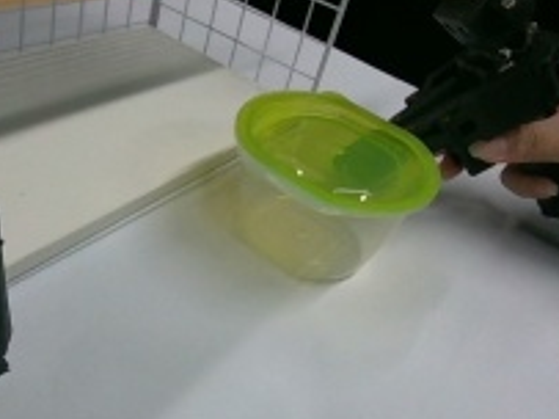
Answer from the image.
depth of pixel (x=340, y=130): 33.7 centimetres.
camera-to-pixel (x=72, y=271) distance: 26.2 centimetres.
nearer the camera, pixel (x=541, y=144) or pixel (x=95, y=243): Pixel (x=95, y=243).
